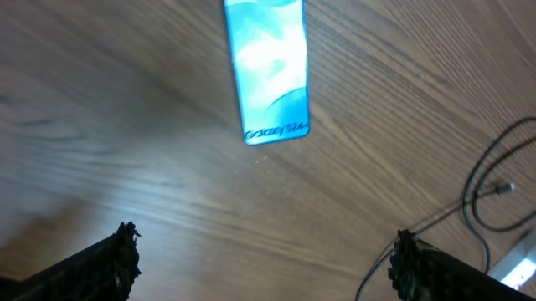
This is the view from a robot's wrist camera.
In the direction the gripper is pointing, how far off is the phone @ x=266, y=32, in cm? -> 21.5 cm
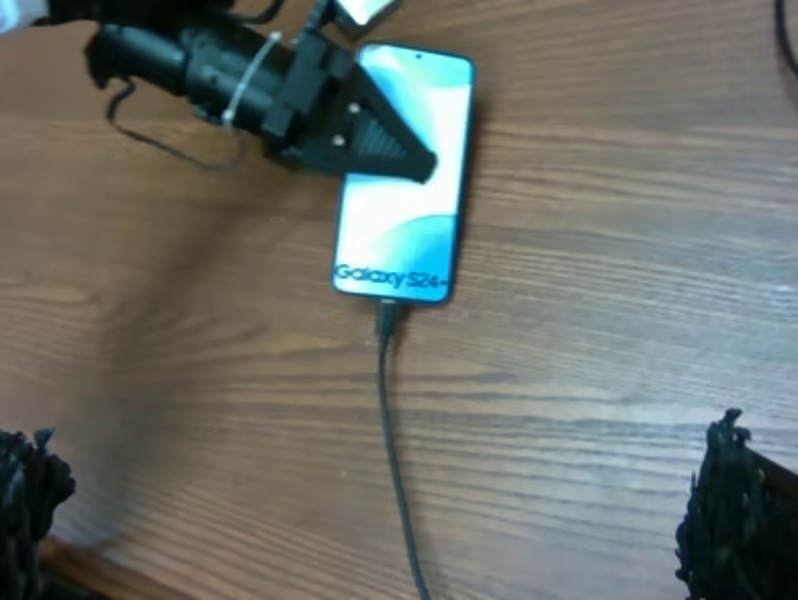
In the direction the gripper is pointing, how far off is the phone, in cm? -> 30.5 cm
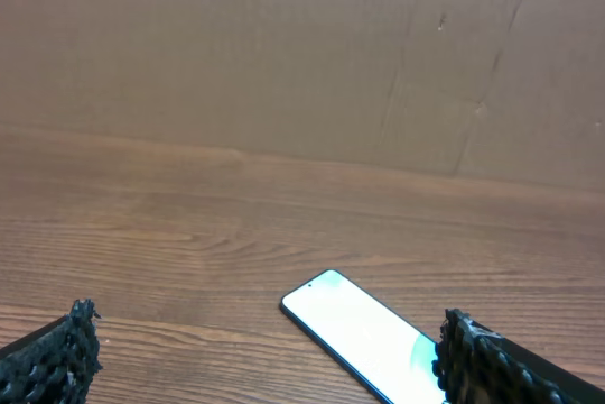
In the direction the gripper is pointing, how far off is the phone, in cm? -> 13.8 cm
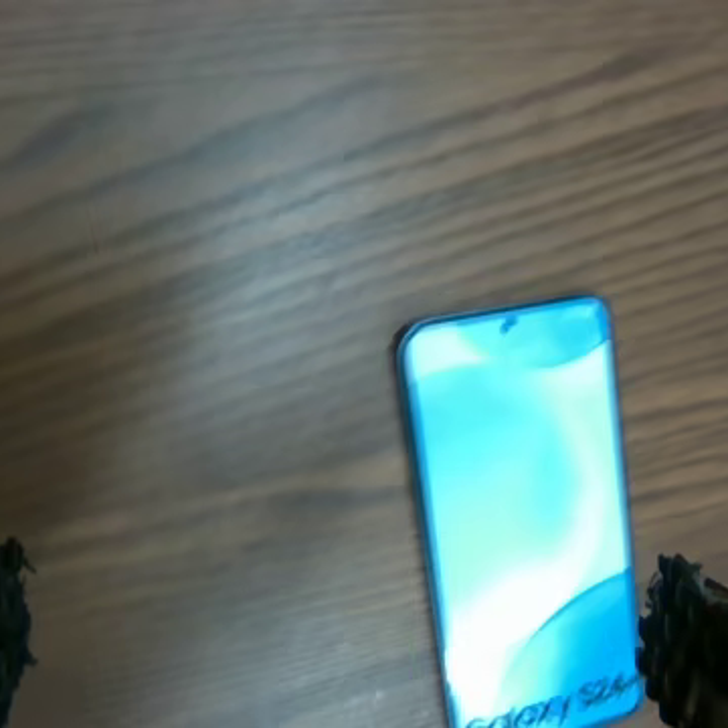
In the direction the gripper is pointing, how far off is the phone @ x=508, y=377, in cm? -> 12.2 cm
